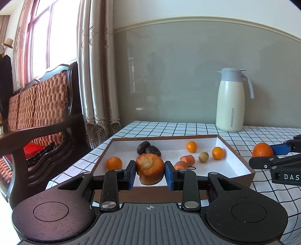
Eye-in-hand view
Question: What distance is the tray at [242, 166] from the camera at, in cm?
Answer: 25.9

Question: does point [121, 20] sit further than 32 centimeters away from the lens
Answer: Yes.

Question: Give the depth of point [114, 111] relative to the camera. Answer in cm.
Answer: 74.8

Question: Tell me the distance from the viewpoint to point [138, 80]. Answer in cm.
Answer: 73.4

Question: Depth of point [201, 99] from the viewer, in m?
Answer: 0.667

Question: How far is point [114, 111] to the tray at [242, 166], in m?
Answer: 0.659

